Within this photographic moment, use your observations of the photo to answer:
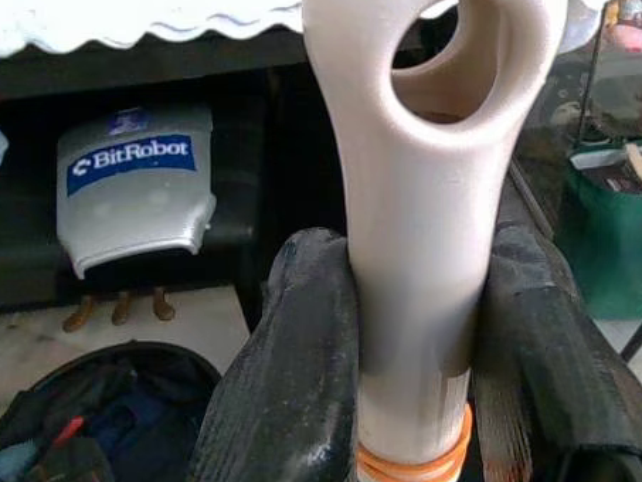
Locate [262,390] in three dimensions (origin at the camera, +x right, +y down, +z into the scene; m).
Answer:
(-0.006, 0.016, 0.062)

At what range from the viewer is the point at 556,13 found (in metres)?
0.06

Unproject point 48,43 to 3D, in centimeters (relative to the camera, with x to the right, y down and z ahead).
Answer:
(-24.9, -18.2, 55.0)

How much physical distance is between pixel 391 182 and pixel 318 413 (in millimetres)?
27

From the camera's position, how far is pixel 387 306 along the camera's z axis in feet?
0.26

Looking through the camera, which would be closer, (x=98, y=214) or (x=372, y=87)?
(x=372, y=87)

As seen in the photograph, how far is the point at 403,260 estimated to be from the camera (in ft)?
0.24

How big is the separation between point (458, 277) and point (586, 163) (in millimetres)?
983

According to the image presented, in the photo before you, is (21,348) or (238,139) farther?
(21,348)

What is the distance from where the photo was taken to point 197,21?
542mm

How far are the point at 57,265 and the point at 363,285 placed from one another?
2.145ft

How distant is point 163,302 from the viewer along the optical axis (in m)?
1.12

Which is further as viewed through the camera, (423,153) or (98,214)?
(98,214)

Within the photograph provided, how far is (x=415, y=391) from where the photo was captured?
0.298 ft

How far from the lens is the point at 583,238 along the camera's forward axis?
0.94 m

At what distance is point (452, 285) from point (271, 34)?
52.4 cm

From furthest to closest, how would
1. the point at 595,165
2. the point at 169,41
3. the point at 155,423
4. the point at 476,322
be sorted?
the point at 595,165 → the point at 155,423 → the point at 169,41 → the point at 476,322

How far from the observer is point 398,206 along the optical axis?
0.07 metres

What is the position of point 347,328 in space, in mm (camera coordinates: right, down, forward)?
(3, 11, 73)

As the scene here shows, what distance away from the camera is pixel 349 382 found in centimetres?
6.7

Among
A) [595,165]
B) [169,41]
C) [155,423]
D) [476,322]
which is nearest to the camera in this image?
[476,322]

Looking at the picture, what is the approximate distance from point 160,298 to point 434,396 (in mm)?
1086

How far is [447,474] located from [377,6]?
8.6cm
